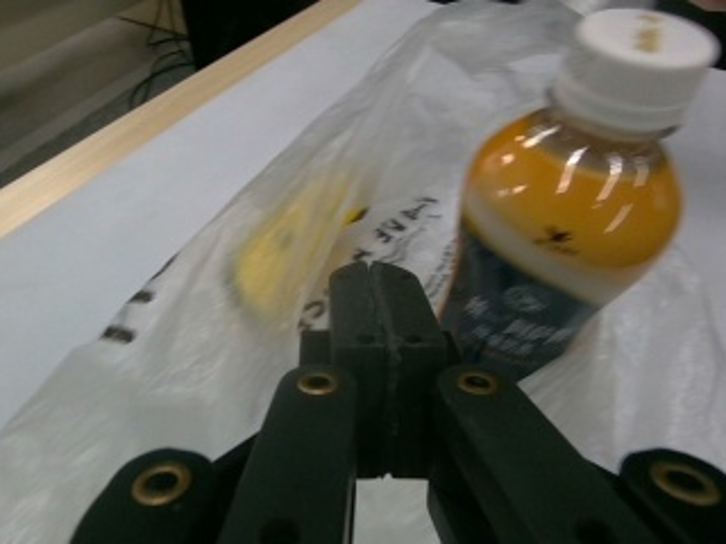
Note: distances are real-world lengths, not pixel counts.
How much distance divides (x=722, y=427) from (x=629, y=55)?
19.7cm

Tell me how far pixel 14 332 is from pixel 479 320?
0.23m

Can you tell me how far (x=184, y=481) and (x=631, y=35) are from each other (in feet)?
0.42

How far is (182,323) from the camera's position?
9.34 inches

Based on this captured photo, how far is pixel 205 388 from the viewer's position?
21.5 cm

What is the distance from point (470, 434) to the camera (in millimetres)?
62

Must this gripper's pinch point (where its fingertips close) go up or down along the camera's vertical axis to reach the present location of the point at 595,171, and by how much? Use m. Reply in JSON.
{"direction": "up", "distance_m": 0.033}

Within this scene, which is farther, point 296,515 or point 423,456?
point 423,456

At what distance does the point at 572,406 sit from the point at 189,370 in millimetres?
178

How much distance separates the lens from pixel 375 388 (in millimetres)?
81

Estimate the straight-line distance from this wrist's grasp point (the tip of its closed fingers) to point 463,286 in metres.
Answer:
0.07

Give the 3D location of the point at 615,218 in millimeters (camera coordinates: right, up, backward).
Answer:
(64, 14, -130)

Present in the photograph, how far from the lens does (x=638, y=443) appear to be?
22.5 centimetres

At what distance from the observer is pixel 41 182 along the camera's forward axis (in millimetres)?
316

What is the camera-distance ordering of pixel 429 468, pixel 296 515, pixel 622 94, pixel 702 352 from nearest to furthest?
pixel 296 515 → pixel 429 468 → pixel 622 94 → pixel 702 352

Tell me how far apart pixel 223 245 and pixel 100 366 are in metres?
0.09

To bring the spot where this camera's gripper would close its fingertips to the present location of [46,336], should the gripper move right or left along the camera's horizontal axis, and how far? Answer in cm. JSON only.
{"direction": "left", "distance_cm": 16.3}

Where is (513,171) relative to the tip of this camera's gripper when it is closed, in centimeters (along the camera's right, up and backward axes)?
(4.1, 3.5, -2.4)

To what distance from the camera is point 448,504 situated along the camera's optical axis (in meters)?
0.07

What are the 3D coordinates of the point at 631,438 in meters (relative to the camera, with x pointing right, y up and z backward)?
(0.118, -0.074, -0.227)

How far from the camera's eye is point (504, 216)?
0.462 feet

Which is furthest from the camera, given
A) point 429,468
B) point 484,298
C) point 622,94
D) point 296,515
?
point 484,298

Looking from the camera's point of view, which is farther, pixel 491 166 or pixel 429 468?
pixel 491 166

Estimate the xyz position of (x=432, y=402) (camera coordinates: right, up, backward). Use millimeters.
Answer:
(10, -19, -75)

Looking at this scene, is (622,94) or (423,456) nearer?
(423,456)

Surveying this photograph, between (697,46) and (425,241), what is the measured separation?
172 mm

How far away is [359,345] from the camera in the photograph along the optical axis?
8.1 centimetres
